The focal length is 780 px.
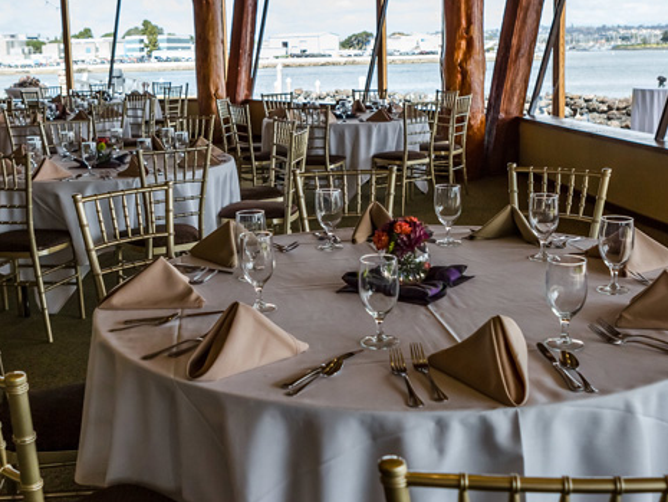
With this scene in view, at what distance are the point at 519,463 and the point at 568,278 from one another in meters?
0.40

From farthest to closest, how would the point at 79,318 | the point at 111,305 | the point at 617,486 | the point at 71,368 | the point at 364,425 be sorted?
1. the point at 79,318
2. the point at 71,368
3. the point at 111,305
4. the point at 364,425
5. the point at 617,486

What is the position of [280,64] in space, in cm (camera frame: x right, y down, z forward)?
(-88, -310, 1294)

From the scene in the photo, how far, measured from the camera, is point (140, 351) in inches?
70.7

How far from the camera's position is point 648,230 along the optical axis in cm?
598

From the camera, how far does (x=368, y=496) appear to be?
1.53 meters

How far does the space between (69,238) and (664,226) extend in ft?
13.8

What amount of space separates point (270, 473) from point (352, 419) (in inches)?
8.3

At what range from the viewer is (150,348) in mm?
1811

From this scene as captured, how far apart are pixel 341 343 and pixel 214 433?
378 mm

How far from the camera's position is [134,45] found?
45.3ft

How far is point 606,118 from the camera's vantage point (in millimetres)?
8447

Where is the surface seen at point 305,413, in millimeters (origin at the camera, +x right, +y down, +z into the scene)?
(-55, 311, 1506)

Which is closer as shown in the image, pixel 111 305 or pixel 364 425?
pixel 364 425

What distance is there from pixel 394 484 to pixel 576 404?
0.70 metres

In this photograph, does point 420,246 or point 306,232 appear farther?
point 306,232

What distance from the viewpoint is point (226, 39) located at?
12753 millimetres

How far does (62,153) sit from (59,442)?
361 centimetres

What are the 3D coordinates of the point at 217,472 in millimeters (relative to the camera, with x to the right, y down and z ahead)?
(-243, 461, 1632)

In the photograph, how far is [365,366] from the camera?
1.68 meters

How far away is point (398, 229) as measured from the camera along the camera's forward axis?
216cm

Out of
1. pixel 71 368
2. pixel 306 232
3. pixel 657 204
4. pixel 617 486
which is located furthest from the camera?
pixel 657 204

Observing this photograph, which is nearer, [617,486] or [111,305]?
[617,486]
